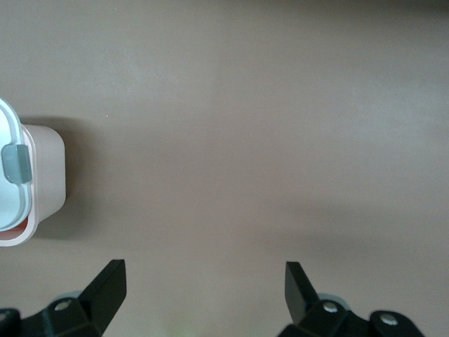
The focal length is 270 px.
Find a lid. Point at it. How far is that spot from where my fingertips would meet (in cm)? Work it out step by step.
Where the fingertips would meet: pixel (208, 268), depth ≈ 16.4 cm
Lid: pixel (15, 154), depth ≈ 43.1 cm
Forward = object depth - fingertip depth = 43.1 - 16.4 = 26.7 cm
Right of the fingertips ≈ -32.8 cm
Down from the fingertips ≈ -8.3 cm
Total distance = √(forward² + right² + down²) = √(26.7² + (-32.8)² + (-8.3)²) = 43.1 cm
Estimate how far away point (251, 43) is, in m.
0.557
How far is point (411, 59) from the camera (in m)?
0.556
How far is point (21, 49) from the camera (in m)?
0.567
